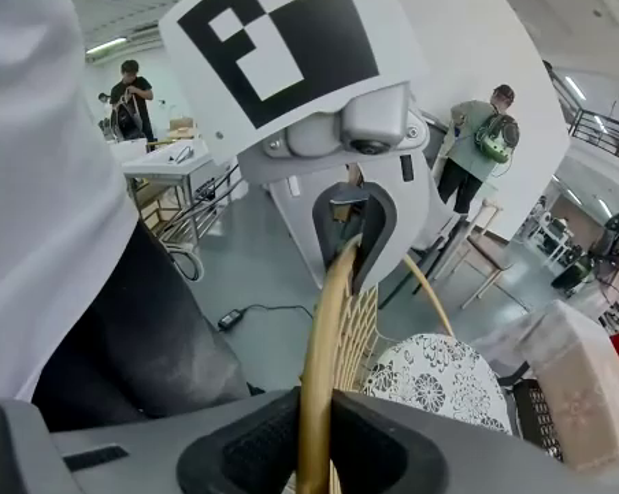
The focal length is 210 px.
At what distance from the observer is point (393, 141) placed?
0.251 feet

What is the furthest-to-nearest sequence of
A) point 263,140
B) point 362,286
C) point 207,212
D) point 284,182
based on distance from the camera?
point 207,212 > point 362,286 > point 284,182 > point 263,140

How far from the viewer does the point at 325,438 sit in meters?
0.07

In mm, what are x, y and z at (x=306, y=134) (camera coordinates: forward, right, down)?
(96, -2, -54)

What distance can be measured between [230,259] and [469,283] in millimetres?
1933

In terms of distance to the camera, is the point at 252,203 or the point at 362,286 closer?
the point at 362,286

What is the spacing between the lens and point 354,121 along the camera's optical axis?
0.07m

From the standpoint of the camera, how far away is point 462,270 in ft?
5.44

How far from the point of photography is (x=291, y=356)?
0.82 metres

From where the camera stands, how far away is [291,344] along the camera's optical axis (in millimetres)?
873

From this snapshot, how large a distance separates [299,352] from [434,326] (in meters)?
0.88

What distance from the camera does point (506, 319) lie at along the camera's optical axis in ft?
4.17

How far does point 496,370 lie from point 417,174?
0.99 m

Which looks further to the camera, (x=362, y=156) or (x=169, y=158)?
(x=169, y=158)

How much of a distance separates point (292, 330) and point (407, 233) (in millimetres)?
919

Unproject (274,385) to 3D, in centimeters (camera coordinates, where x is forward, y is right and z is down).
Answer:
(70.8, -14.7, 55.3)

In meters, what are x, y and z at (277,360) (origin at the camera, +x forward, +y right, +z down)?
(0.800, -0.144, 0.489)

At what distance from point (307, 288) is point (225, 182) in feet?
4.03

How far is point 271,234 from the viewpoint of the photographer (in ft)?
5.05

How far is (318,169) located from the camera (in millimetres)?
114

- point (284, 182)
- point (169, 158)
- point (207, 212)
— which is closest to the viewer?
point (284, 182)

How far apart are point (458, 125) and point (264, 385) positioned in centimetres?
241.2

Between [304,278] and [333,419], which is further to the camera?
[304,278]
